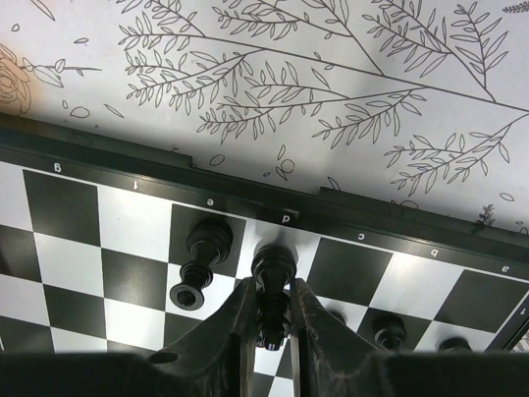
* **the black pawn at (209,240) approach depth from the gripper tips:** 0.7 inches
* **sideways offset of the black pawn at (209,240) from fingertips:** Left 1.0 inches
